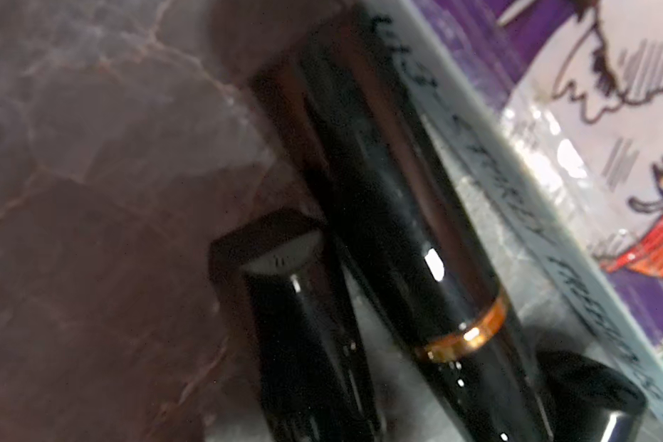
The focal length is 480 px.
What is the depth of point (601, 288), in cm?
8.1
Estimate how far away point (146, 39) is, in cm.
7.2
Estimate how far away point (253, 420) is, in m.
0.10
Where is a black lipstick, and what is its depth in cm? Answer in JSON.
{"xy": [332, 94], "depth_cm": 6.5}
